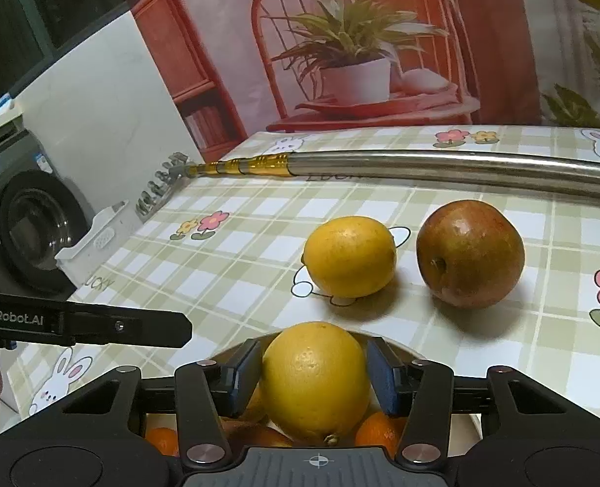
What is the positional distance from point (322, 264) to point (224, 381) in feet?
0.468

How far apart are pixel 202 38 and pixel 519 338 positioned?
846 mm

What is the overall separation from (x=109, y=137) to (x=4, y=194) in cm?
49.7

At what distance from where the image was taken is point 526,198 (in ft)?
0.877

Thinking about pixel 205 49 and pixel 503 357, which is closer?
pixel 503 357

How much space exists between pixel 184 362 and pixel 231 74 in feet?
2.318

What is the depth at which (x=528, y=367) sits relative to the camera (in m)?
0.164

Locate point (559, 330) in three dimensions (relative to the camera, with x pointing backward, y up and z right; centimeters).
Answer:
(-17.0, -4.9, 15.0)

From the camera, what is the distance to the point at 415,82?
1.982 feet

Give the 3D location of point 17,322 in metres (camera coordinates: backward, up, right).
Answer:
(-0.120, -0.032, -0.122)

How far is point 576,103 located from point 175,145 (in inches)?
51.03

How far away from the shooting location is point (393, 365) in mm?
108

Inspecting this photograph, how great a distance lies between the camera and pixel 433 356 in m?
0.196

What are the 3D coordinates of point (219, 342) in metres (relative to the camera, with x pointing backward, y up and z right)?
(-0.272, -0.075, -0.063)

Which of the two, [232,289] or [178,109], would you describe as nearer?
[232,289]

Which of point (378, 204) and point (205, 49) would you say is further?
point (205, 49)

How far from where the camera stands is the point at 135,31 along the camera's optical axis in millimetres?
1114

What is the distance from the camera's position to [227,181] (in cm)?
53.4

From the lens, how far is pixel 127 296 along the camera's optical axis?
0.382m

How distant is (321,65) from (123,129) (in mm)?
993

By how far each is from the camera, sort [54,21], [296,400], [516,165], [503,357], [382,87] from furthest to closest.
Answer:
[54,21] > [382,87] > [516,165] > [503,357] > [296,400]

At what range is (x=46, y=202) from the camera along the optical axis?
1.250 m

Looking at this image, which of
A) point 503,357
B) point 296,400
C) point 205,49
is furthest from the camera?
point 205,49
